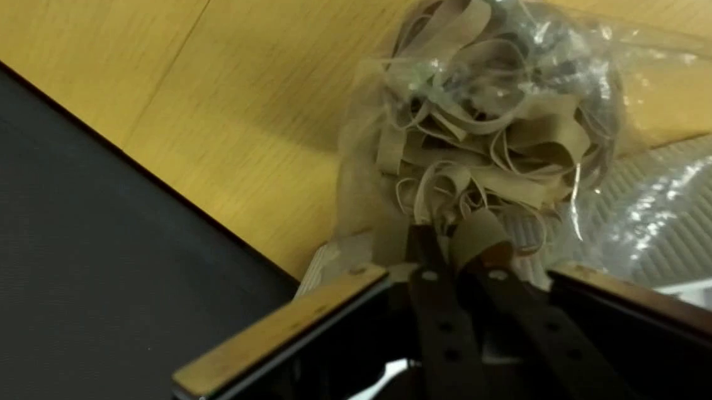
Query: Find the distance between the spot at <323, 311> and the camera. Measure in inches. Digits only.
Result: 4.2
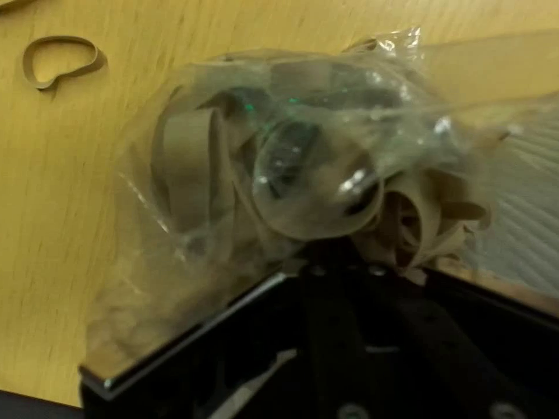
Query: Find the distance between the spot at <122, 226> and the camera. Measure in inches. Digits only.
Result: 12.1
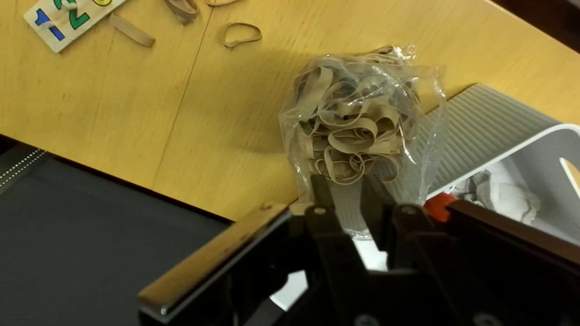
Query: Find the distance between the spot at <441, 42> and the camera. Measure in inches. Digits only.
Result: 16.5
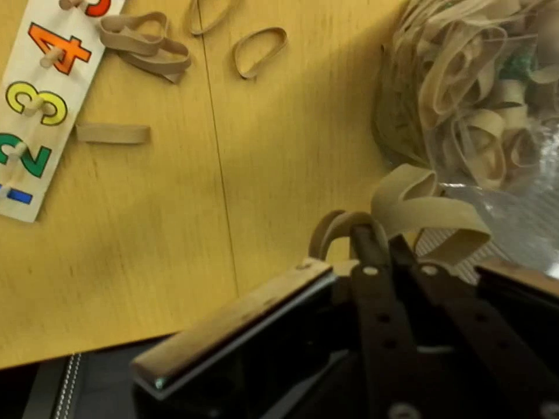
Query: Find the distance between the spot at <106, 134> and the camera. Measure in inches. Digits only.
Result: 14.3
